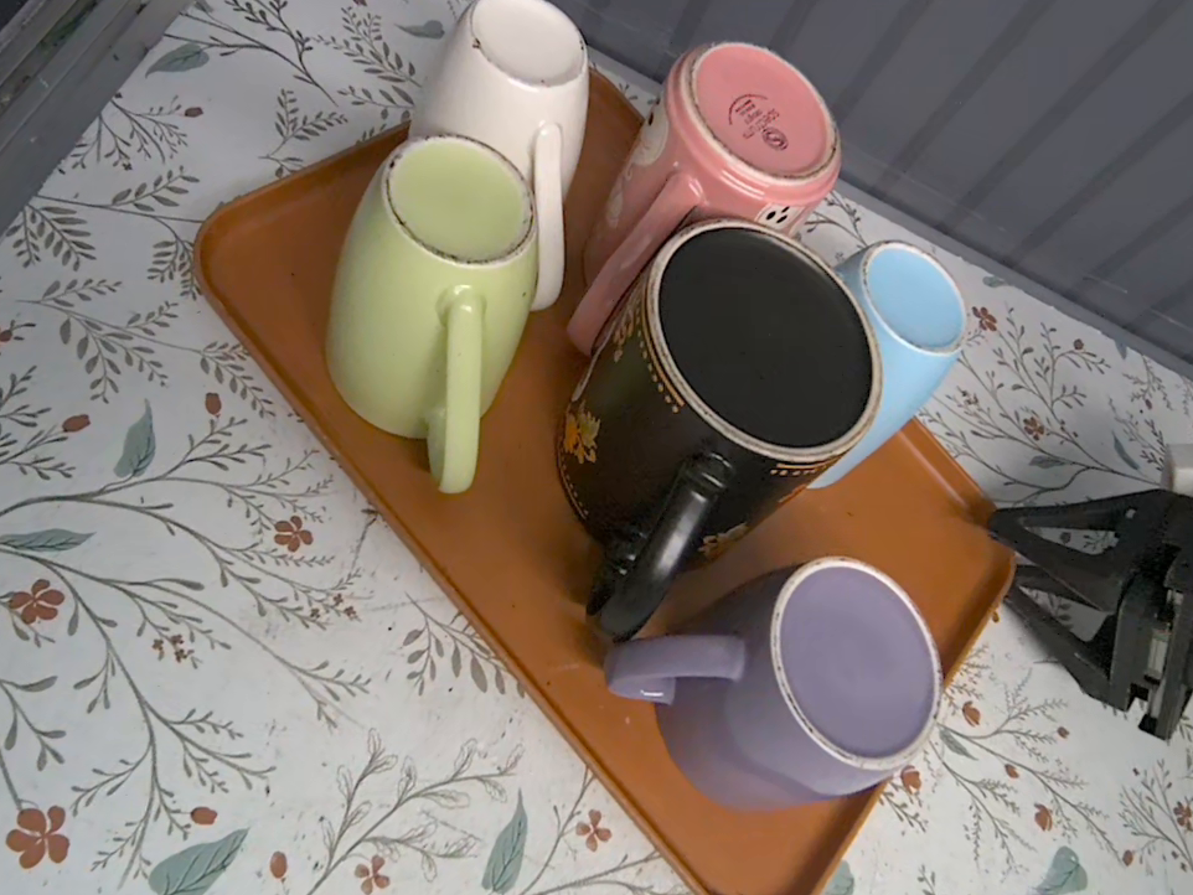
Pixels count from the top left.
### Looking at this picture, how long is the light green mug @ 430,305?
~11.8 cm

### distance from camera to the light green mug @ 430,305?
~30.4 cm

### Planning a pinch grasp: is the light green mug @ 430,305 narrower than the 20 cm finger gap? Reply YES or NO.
YES

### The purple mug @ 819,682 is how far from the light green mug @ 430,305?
~19.2 cm

